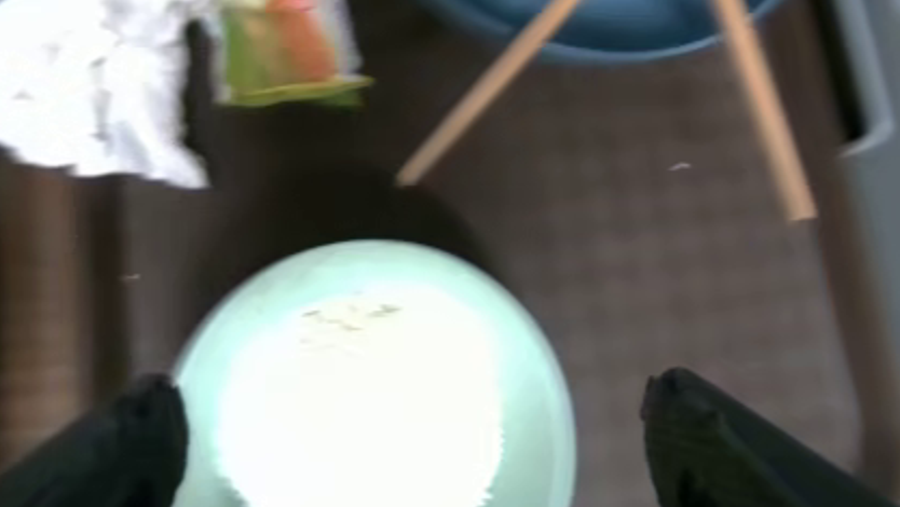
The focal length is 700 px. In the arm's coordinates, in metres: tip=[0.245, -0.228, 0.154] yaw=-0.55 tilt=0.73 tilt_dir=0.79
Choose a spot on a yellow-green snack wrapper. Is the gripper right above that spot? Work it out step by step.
Yellow-green snack wrapper: at (281, 22)
Where the gripper would land: (319, 366)
Gap right in the image ~ -0.019 m
Gap up in the image ~ 0.127 m
Image right, in the arm's axes = (cos(yaw), sin(yaw)) = (cos(-0.55), sin(-0.55)) = (0.853, -0.523)
Image up, in the arm's axes = (-sin(yaw), cos(yaw)) = (0.523, 0.853)
Move = gap right * image right + gap up * image up = -0.019 * (0.853, -0.523) + 0.127 * (0.523, 0.853) = (0.050, 0.118) m
New position = tip + move = (0.245, -0.228) + (0.050, 0.118) = (0.295, -0.110) m
Distance to move = sqrt(0.050**2 + 0.118**2) = 0.128 m
Lined up (within 0.02 m)? 0.128 >= 0.02, so no
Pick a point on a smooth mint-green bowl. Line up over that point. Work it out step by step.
Smooth mint-green bowl: at (329, 281)
Where the gripper would land: (319, 366)
Gap right in the image ~ 0.002 m
Gap up in the image ~ 0.028 m
Image right, in the arm's axes = (cos(yaw), sin(yaw)) = (cos(-0.55), sin(-0.55)) = (0.853, -0.523)
Image up, in the arm's axes = (-sin(yaw), cos(yaw)) = (0.523, 0.853)
Move = gap right * image right + gap up * image up = 0.002 * (0.853, -0.523) + 0.028 * (0.523, 0.853) = (0.016, 0.023) m
New position = tip + move = (0.245, -0.228) + (0.016, 0.023) = (0.261, -0.205) m
Distance to move = sqrt(0.016**2 + 0.023**2) = 0.028 m
Lined up before the move (within 0.02 m)? 0.028 >= 0.02, so no
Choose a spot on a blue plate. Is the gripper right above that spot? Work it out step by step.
Blue plate: at (642, 20)
Where the gripper would land: (319, 366)
Gap right in the image ~ 0.126 m
Gap up in the image ~ 0.137 m
Image right, in the arm's axes = (cos(yaw), sin(yaw)) = (cos(-0.55), sin(-0.55)) = (0.853, -0.523)
Image up, in the arm's axes = (-sin(yaw), cos(yaw)) = (0.523, 0.853)
Move = gap right * image right + gap up * image up = 0.126 * (0.853, -0.523) + 0.137 * (0.523, 0.853) = (0.179, 0.051) m
New position = tip + move = (0.245, -0.228) + (0.179, 0.051) = (0.424, -0.177) m
Distance to move = sqrt(0.179**2 + 0.051**2) = 0.186 m
Lined up (within 0.02 m)? 0.186 >= 0.02, so no
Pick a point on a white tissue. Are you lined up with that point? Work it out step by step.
White tissue: at (80, 42)
Where the gripper would land: (319, 366)
Gap right in the image ~ -0.085 m
Gap up in the image ~ 0.105 m
Image right, in the arm's axes = (cos(yaw), sin(yaw)) = (cos(-0.55), sin(-0.55)) = (0.853, -0.523)
Image up, in the arm's axes = (-sin(yaw), cos(yaw)) = (0.523, 0.853)
Move = gap right * image right + gap up * image up = -0.085 * (0.853, -0.523) + 0.105 * (0.523, 0.853) = (-0.018, 0.134) m
New position = tip + move = (0.245, -0.228) + (-0.018, 0.134) = (0.227, -0.094) m
Distance to move = sqrt((-0.018)**2 + 0.134**2) = 0.135 m
Lined up (within 0.02 m)? 0.135 >= 0.02, so no
